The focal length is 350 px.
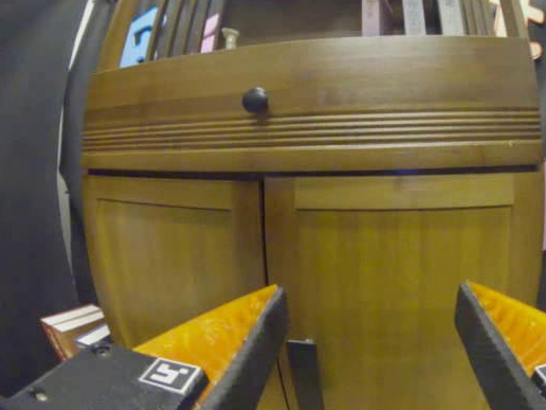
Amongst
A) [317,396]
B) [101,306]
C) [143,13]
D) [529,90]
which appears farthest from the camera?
[143,13]

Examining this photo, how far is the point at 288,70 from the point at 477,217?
0.245 m

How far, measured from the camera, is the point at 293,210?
324 mm

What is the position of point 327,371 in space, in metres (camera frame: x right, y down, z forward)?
(0.045, 0.212, 0.336)

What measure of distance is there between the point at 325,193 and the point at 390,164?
0.068 meters

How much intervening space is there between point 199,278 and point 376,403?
0.257 m

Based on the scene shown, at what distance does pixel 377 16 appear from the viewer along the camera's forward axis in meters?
0.475

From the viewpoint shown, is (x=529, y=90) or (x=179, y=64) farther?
(x=179, y=64)

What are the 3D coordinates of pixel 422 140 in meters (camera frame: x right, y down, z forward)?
(0.131, -0.064, 0.272)

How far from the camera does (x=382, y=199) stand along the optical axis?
0.960 ft

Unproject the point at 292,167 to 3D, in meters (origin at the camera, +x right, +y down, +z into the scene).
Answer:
(0.018, -0.039, 0.316)

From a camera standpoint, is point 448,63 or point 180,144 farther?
point 180,144

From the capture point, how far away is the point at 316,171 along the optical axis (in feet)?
1.027

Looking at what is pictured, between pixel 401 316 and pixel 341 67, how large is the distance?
0.927 feet

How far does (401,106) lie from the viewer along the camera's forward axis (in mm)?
276

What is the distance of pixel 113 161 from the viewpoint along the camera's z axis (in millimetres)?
396

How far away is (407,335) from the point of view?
0.301 metres

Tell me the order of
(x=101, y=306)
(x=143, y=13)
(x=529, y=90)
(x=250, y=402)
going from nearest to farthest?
(x=250, y=402) < (x=529, y=90) < (x=101, y=306) < (x=143, y=13)

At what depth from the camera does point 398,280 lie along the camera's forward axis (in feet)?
0.977

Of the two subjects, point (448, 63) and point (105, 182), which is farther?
point (105, 182)

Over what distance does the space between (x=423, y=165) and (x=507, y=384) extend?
23.7cm

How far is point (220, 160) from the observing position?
34.4cm

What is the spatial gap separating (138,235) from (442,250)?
341mm
